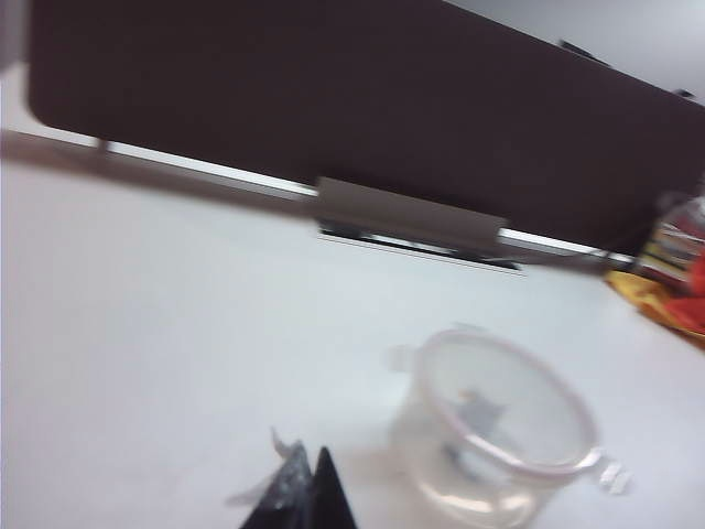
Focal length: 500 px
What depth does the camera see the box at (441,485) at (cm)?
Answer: I'd say 41.1 cm.
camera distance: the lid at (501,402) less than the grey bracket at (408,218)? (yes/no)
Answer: Yes.
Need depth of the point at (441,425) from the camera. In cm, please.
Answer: Maybe 37.6 cm.
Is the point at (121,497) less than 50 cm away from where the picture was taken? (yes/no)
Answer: Yes.
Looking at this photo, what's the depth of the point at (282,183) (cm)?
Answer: It's about 83.3 cm away.
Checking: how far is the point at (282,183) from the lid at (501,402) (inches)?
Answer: I'd say 21.5 in.
